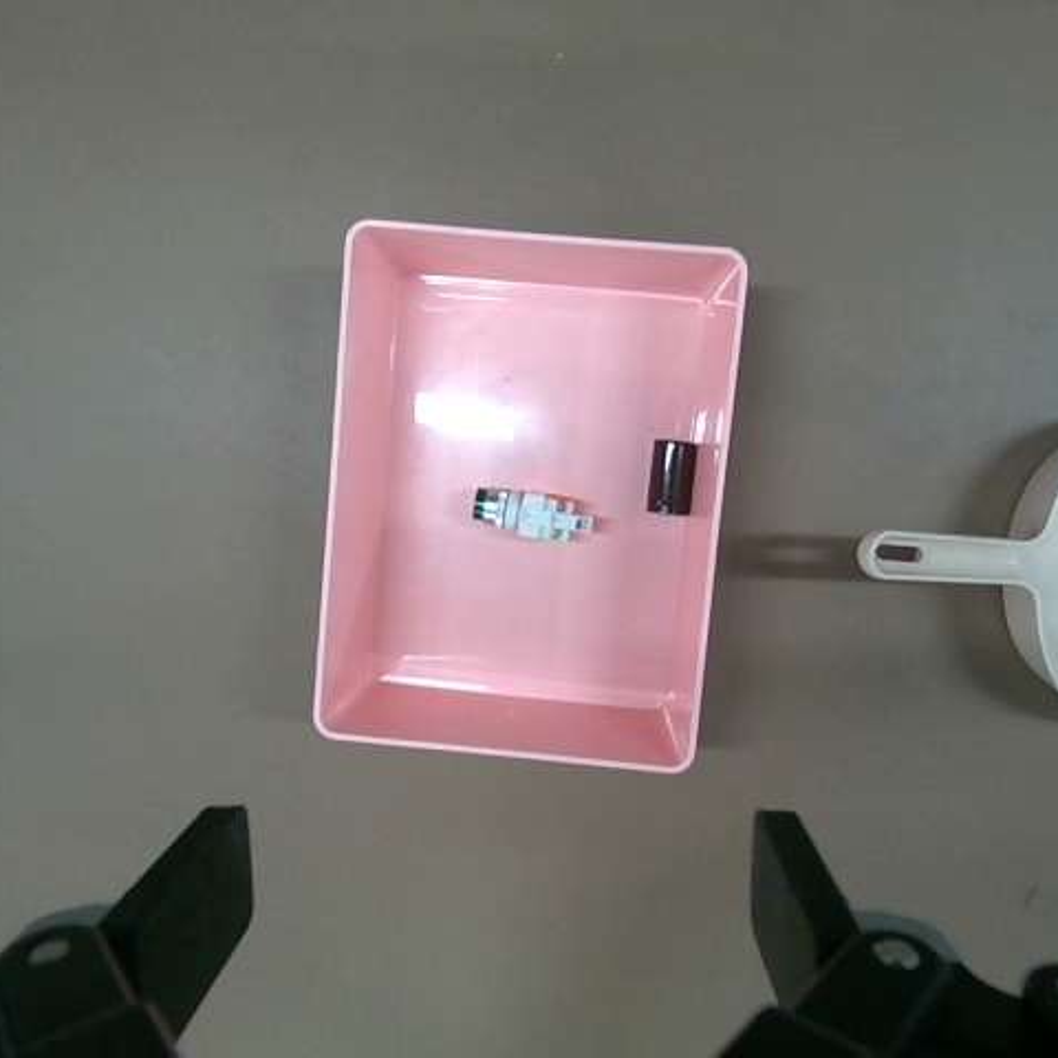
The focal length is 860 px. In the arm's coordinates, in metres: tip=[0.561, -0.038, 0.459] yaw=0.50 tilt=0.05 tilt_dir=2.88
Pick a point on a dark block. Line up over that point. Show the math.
Dark block: pixel (673, 474)
Going straight down, the gripper lands at: (567, 590)
Offset right in the image ≈ 0.075 m
Offset up in the image ≈ 0.082 m
Image right, in the arm's axes = (cos(yaw), sin(yaw)) = (cos(0.50), sin(0.50)) = (0.878, 0.479)
Image up, in the arm's axes = (-sin(yaw), cos(yaw)) = (-0.479, 0.878)
Move = offset right × image right + offset up × image up = 0.075 × (0.878, 0.479) + 0.082 × (-0.479, 0.878) = (0.027, 0.108) m
New position = tip + move = (0.561, -0.038) + (0.027, 0.108) = (0.588, 0.070) m
Length of the move = √(0.027² + 0.108²) = 0.111 m
Lined up before moving (within 0.02 m)? 0.111 ≥ 0.02, so no
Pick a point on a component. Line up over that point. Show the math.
Component: pixel (536, 510)
Going straight down, the gripper lands at: (567, 590)
Offset right in the image ≈ -0.020 m
Offset up in the image ≈ 0.060 m
Image right, in the arm's axes = (cos(yaw), sin(yaw)) = (cos(0.50), sin(0.50)) = (0.878, 0.479)
Image up, in the arm's axes = (-sin(yaw), cos(yaw)) = (-0.479, 0.878)
Move = offset right × image right + offset up × image up = -0.020 × (0.878, 0.479) + 0.060 × (-0.479, 0.878) = (-0.046, 0.043) m
New position = tip + move = (0.561, -0.038) + (-0.046, 0.043) = (0.515, 0.005) m
Length of the move = √((-0.046)² + 0.043²) = 0.063 m
Lined up before moving (within 0.02 m)? 0.063 ≥ 0.02, so no
